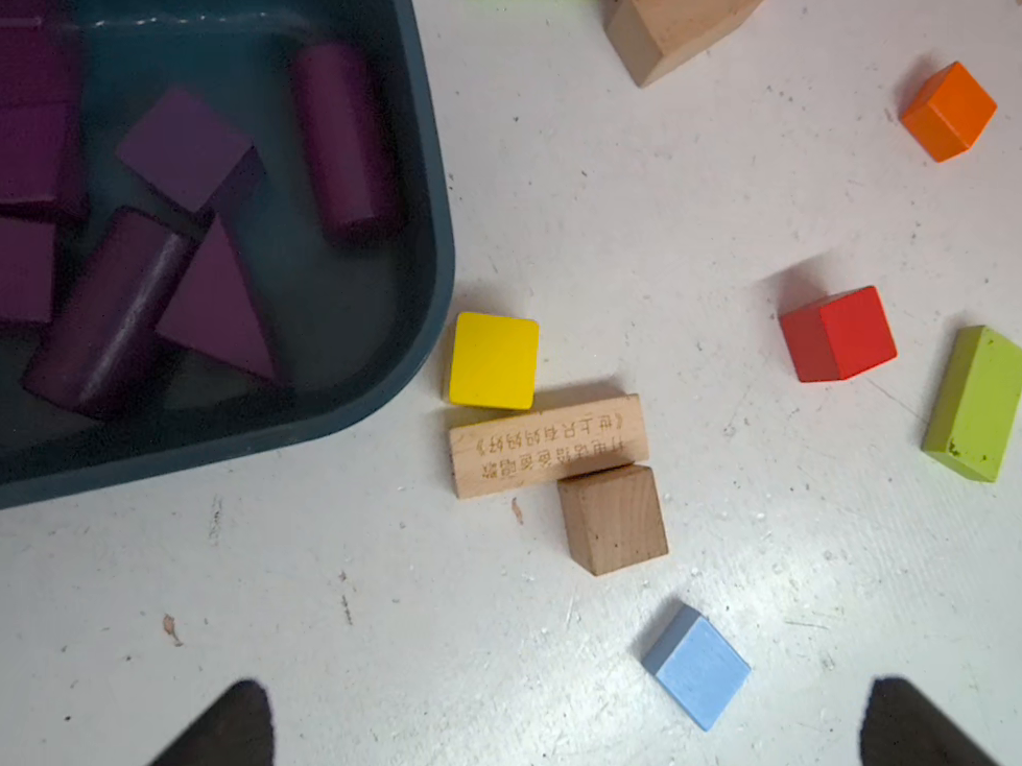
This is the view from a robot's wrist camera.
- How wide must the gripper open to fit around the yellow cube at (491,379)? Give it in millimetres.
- Something like 29mm.
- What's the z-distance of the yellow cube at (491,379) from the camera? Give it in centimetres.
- Approximately 24.1cm.
